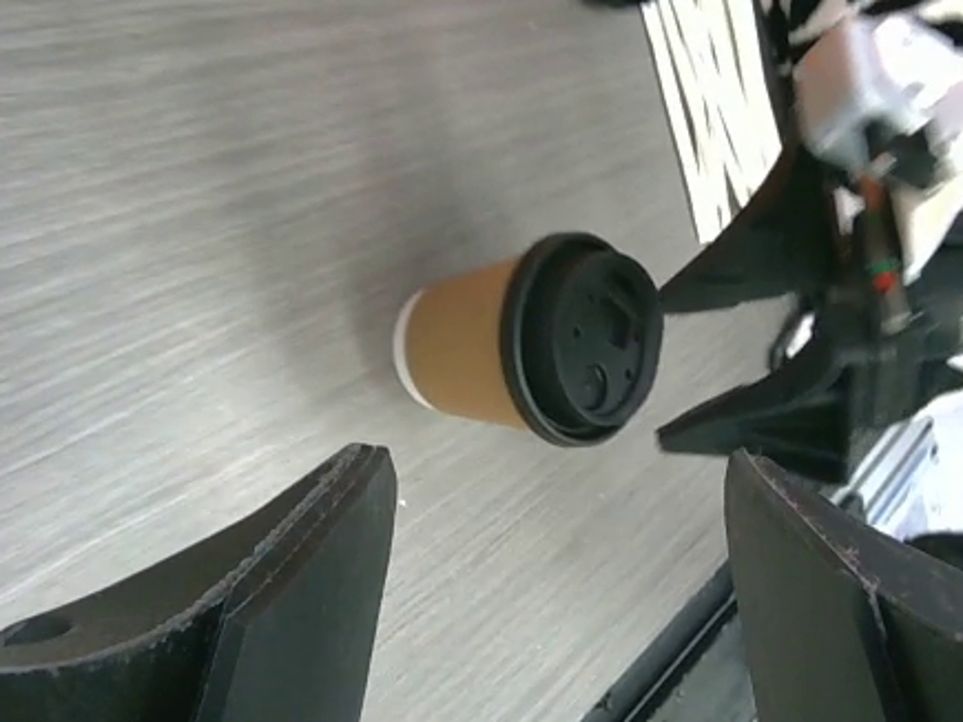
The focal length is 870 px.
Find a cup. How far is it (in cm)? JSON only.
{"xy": [541, 342], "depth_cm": 33.2}
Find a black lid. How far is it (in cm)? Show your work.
Pixel: (581, 304)
Edges: (583, 235), (583, 444)
Apparent size = 444 - 235 = 209 px
Real size ~ 8.4 cm
Depth = focal length * real size / apparent size = 870 * 8.4 / 209 = 35.0 cm
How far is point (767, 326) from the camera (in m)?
0.667
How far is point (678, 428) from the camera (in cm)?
35.8
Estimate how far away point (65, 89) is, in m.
0.298
